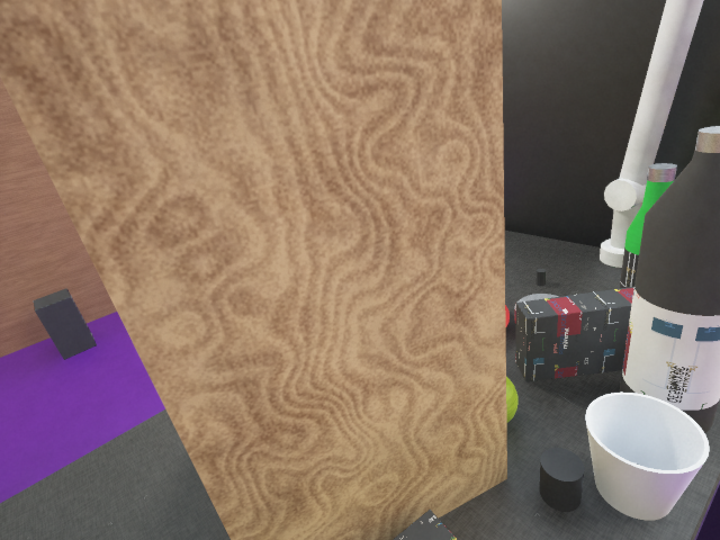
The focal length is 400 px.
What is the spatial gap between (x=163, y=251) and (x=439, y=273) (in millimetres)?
180

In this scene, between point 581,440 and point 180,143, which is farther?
point 581,440

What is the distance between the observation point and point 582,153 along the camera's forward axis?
809 millimetres

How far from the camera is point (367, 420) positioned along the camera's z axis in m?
0.315

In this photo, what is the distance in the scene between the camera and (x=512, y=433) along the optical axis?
47.1cm

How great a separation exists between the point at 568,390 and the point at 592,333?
7.9 centimetres

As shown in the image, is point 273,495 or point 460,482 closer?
point 273,495

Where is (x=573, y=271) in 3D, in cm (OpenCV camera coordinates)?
(40.8, 0.3, 77.3)

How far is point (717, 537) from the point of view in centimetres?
91.3

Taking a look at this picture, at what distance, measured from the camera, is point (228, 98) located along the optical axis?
20.2cm

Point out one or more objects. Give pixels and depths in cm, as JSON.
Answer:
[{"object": "cylinder", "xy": [561, 479], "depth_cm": 36.8}, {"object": "cup", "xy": [646, 444], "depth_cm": 40.0}, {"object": "box", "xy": [573, 334], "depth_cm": 50.6}]

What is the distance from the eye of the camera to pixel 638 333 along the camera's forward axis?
42.1cm

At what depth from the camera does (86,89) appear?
179 mm

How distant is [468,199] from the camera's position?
0.921ft

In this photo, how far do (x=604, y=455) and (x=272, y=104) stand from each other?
1.261ft

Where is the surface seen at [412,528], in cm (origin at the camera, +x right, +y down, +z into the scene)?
(4.6, 22.6, 35.4)

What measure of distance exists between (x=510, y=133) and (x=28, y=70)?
906 millimetres

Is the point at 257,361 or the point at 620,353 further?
the point at 620,353
